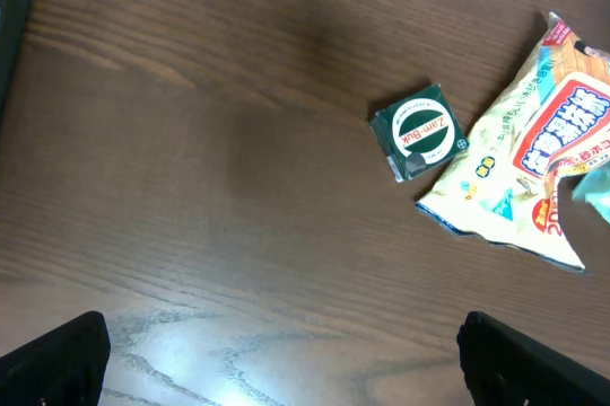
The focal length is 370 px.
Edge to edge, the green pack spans 6.5 cm.
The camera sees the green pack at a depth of 30.4 cm.
